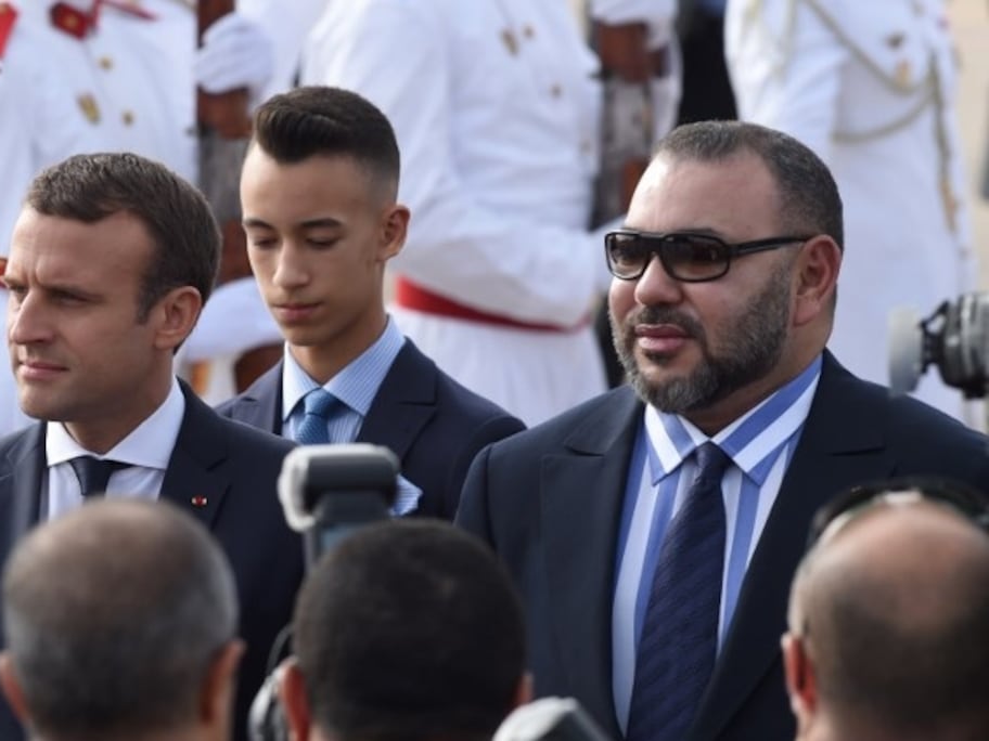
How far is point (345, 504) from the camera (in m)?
7.00
